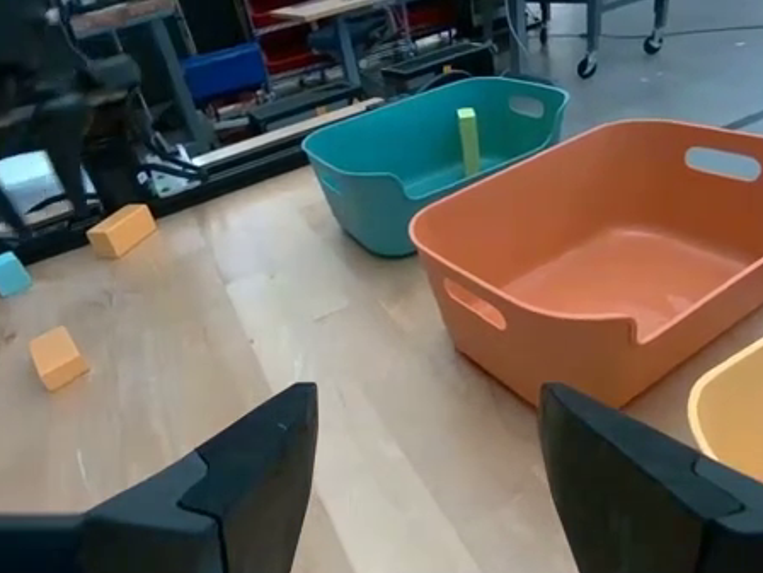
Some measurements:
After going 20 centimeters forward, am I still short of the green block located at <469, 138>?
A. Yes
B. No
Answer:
A.
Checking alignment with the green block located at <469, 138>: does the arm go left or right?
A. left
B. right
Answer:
B.
